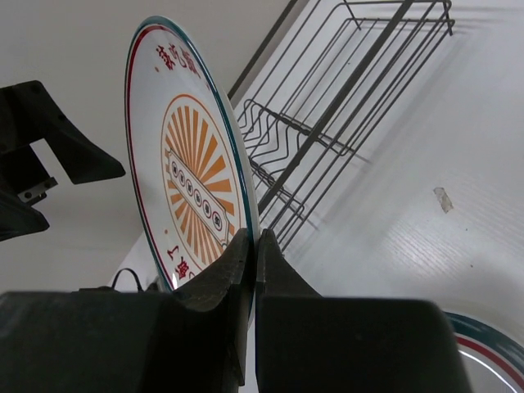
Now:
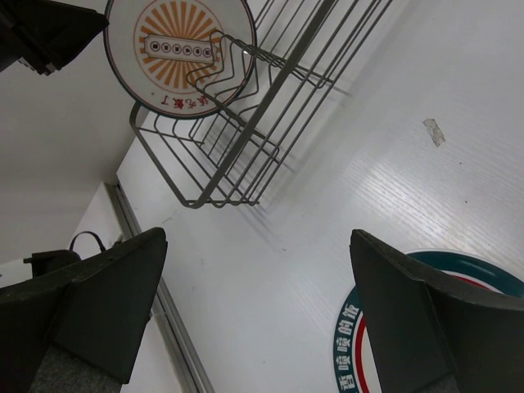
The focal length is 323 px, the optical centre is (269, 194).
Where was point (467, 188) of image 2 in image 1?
[472, 253]
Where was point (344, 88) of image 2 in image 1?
[365, 156]
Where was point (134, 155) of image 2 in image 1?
hidden
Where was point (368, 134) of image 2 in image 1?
[384, 198]
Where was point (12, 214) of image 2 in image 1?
[66, 250]
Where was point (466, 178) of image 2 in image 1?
[471, 244]
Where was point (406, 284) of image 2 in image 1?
on the gripper
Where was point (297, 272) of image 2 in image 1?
hidden
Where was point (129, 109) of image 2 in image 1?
hidden
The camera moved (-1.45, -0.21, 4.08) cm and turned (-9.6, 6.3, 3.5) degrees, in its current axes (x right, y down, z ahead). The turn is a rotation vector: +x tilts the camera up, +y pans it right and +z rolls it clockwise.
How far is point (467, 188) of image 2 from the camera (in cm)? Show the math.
Match in image 1: (472, 253)
Lens distortion: small
Without the rotation = (472, 253) rotated by (9.6, -6.3, -3.5) degrees = (425, 186)
Disparity in x = 425 − 467 = -42 px
Pixels from centre = 425 − 269 = 156 px
Depth = (focal length × move right − pixels from centre × move ahead) / disparity = (323 × (-1.45) − 156 × 4.08) / (-42) = (-468.35 − 636.48) / (-42) = -1104.83 / (-42) = 26.3 cm
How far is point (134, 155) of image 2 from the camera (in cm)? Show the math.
Match in image 1: hidden, so can't triangulate
Depth by eye ≈ 68.8 cm
